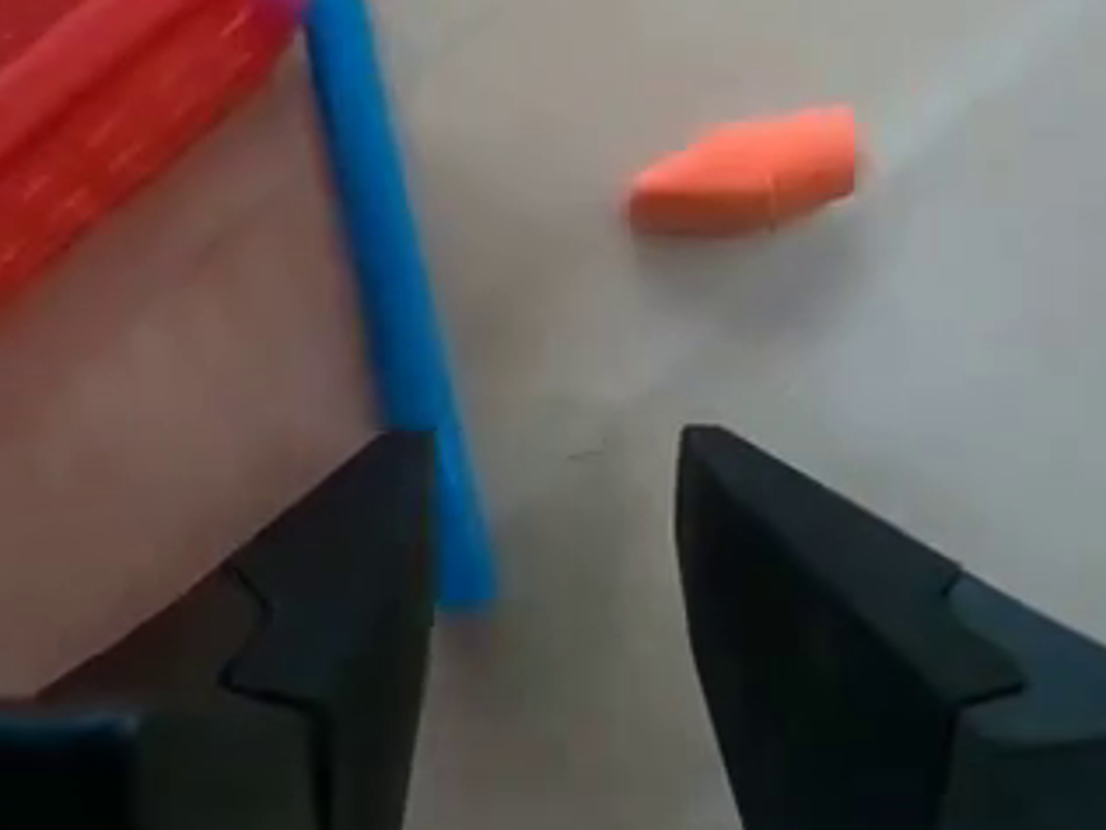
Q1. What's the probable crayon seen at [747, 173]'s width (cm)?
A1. 1.3 centimeters

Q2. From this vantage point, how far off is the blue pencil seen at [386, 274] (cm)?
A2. 12.5 centimeters

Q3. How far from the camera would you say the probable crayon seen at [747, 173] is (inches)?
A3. 5.0 inches

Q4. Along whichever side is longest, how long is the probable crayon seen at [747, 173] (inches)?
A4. 1.1 inches

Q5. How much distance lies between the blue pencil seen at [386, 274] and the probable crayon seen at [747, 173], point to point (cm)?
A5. 4.1 centimeters

